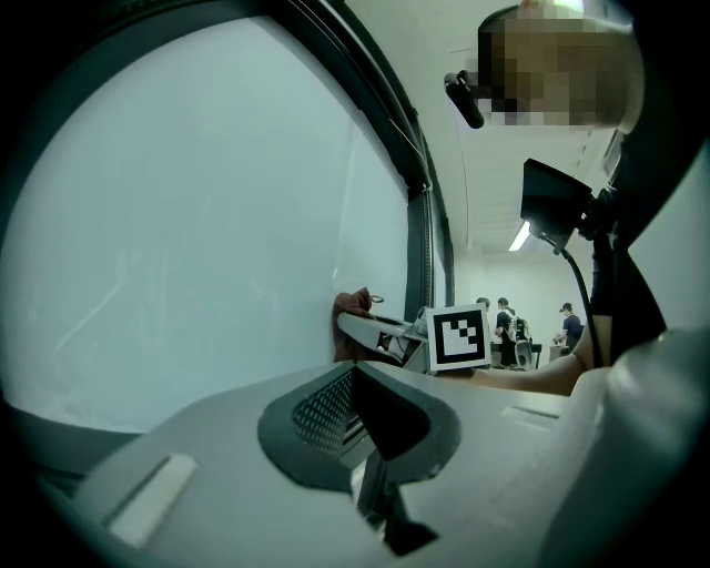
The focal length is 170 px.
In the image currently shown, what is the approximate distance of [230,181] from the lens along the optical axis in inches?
5.69

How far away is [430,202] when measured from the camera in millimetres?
701

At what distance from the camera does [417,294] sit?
1.935 feet

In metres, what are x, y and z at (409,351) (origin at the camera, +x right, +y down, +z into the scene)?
(0.061, 0.078, 0.177)

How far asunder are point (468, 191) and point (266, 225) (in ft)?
8.223

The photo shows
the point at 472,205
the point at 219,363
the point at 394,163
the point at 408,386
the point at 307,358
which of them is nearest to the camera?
the point at 408,386

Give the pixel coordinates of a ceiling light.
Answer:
(521, 235)

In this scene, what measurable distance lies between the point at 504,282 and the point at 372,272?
4083 millimetres

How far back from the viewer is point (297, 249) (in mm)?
224

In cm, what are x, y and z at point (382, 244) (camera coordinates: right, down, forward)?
(7.3, -10.4, 45.2)

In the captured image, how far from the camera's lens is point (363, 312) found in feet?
0.757

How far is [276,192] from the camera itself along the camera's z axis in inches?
7.67

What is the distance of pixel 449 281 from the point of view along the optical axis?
215.3 cm

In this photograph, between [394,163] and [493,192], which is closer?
[394,163]

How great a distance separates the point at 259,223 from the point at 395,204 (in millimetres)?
508

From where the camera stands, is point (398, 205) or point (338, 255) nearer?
point (338, 255)

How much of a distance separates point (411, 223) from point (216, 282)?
69.0 centimetres

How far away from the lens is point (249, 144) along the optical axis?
0.511ft
